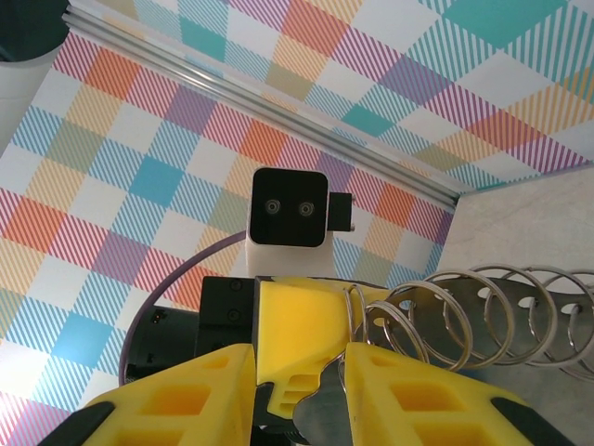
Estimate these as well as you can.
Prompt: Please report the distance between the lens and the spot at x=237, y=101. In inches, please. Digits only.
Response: 31.6

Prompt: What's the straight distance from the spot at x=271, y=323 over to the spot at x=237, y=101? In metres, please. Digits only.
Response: 0.762

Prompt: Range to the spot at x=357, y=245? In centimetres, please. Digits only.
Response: 85.6

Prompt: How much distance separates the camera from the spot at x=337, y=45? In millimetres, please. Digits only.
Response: 553

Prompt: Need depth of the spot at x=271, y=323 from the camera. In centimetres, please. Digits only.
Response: 11.3

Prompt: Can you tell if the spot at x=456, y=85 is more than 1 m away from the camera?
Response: No

